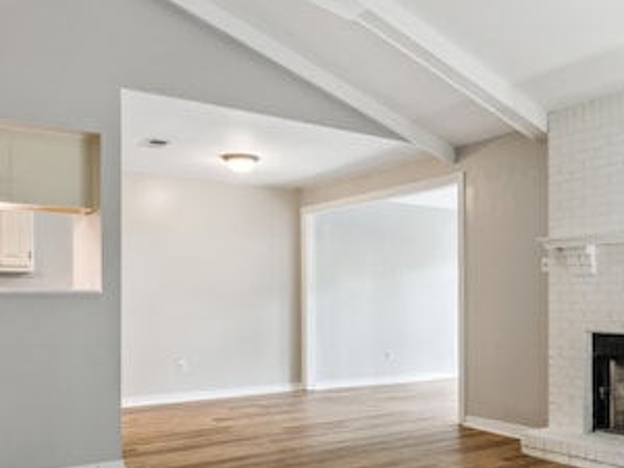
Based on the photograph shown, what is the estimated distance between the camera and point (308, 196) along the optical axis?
851 cm

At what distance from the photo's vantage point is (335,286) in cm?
873

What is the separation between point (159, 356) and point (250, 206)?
87.2 inches

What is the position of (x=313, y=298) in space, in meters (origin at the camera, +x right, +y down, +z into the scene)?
(0.04, 0.88, 8.47)

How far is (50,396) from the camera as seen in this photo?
4.24 metres

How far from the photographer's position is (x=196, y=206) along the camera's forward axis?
7.97 metres

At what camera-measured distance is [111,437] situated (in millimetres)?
4397

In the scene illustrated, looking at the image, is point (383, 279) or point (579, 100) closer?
point (579, 100)

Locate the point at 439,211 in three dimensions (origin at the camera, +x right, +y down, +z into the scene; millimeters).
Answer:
(2015, -328, 9869)

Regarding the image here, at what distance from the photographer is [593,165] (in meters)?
4.72

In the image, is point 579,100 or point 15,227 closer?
point 579,100

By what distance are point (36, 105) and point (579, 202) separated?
388cm

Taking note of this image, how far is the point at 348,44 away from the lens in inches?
199

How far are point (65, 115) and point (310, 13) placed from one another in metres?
1.82

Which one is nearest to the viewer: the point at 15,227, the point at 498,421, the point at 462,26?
the point at 462,26

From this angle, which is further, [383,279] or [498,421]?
[383,279]

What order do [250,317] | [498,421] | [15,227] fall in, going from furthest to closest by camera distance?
[250,317] > [15,227] > [498,421]

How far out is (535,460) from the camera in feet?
14.5

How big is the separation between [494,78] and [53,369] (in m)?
3.73

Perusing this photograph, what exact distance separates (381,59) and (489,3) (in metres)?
1.15

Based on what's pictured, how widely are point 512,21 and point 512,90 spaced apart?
0.78 m

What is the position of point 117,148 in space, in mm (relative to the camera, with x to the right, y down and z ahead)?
(-1324, -562, 4640)

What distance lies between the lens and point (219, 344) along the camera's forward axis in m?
7.91
